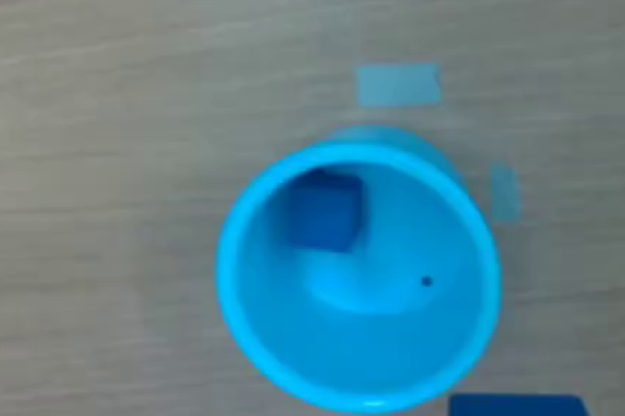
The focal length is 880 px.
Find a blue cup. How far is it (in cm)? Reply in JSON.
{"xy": [373, 326], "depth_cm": 36.8}
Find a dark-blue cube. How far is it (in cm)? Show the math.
Position in the image: (325, 200)
Edges: (287, 210), (363, 210)
Size in pixels = 363 − 287 = 76 px
True size ≈ 3.0 cm
Depth = focal length × true size ÷ size in pixels = 880 × 3.0 ÷ 76 = 34.7 cm
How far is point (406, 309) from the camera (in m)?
0.374
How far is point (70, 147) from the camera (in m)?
0.385
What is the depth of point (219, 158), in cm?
37.8
